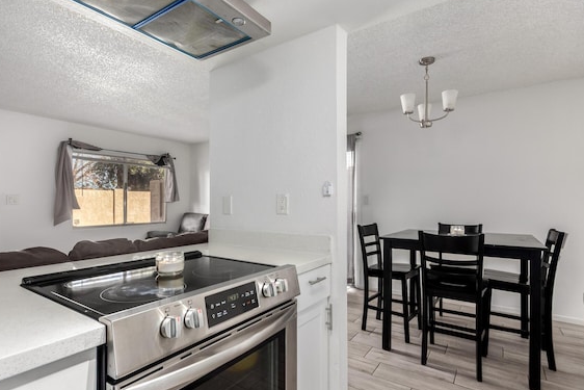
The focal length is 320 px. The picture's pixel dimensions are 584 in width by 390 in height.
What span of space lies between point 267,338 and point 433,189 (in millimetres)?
3124

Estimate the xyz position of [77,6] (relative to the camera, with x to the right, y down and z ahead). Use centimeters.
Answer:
(-110, -96, 164)

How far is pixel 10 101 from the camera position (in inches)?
141

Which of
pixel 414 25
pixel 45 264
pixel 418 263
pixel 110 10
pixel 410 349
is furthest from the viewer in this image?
pixel 418 263

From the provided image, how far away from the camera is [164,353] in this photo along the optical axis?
0.82m

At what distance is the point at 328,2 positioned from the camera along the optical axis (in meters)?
1.60

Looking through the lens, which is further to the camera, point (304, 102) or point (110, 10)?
point (304, 102)

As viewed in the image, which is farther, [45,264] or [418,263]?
[418,263]

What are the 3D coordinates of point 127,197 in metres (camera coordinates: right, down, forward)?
(-2.82, 0.04, 5.40)

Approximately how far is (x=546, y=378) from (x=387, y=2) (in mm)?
2514

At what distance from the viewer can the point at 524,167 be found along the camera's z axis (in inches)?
128

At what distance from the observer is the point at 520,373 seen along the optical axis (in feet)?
7.07

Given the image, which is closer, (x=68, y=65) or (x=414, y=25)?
(x=414, y=25)

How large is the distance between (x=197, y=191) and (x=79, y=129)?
2.25 m

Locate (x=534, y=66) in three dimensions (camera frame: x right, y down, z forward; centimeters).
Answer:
(202, -107, 274)

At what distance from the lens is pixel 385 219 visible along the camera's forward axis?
4046 mm

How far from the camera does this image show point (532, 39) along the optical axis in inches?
89.7

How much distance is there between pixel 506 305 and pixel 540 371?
133cm

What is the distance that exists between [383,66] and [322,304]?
205 cm

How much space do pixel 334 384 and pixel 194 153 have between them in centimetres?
548

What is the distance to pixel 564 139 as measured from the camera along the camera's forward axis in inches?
122

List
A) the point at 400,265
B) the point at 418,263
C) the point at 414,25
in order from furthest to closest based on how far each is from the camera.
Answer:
the point at 418,263
the point at 400,265
the point at 414,25

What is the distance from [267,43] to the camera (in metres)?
1.94
